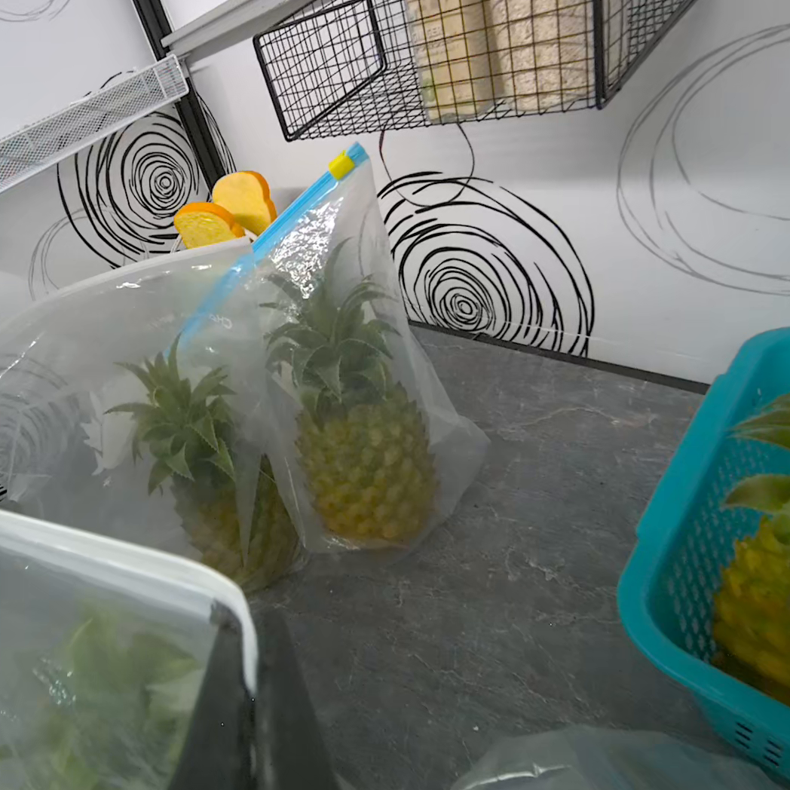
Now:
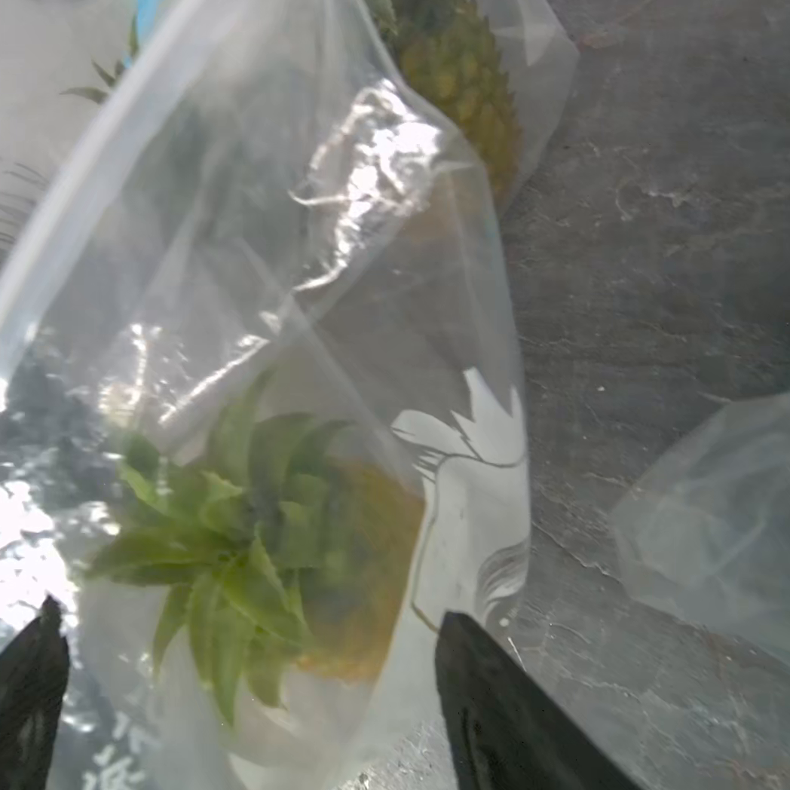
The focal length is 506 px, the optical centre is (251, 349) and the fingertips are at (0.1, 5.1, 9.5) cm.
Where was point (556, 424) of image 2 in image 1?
[435, 754]
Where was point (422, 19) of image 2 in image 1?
[363, 393]
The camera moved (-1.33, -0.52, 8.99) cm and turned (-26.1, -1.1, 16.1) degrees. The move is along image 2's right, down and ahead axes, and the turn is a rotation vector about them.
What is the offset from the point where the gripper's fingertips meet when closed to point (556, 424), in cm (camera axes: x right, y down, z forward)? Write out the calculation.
In image 1: (435, 754)
Lens distortion: small
With the camera's turn undone = (435, 754) rotated by (26.1, 1.1, -16.1) degrees = (469, 414)
Parallax in x = 469 - 556 = -87 px
Pixels from centre = 469 - 251 = 218 px
Depth = (focal length * move right - pixels from centre * move ahead) / parallax = (506 * (-1.33) - 218 * 8.99) / (-87) = (-672.98 - 1959.82) / (-87) = -2632.8 / (-87) = 30.3 cm
Right of the camera ~ 18.4 cm
Down from the camera ~ 4.2 cm
Offset = (right, down, depth) - fingertips = (18.4, 4.2, 30.3) - (0.1, 5.1, 9.5) = (18.3, -0.9, 20.8) cm
Would closing now pinch that exact spot? no
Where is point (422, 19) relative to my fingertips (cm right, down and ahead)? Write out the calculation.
In image 1: (363, 393)
Lens distortion: small, but non-square pixels can throw off triangulation
Estimated depth ~ 24.4 cm
Right of the camera ~ 8.3 cm
Down from the camera ~ -14.9 cm
Offset = (right, down, depth) - fingertips = (8.3, -14.9, 24.4) - (0.1, 5.1, 9.5) = (8.2, -20.0, 14.9) cm
Would closing now pinch that exact spot? no
